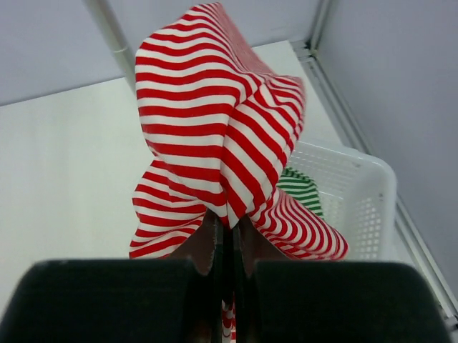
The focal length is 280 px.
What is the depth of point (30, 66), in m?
0.548
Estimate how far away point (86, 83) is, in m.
0.626
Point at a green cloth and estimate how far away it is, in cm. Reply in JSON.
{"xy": [295, 182], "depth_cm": 42.9}
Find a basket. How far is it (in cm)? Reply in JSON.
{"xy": [355, 181], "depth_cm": 46.6}
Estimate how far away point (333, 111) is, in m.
0.614
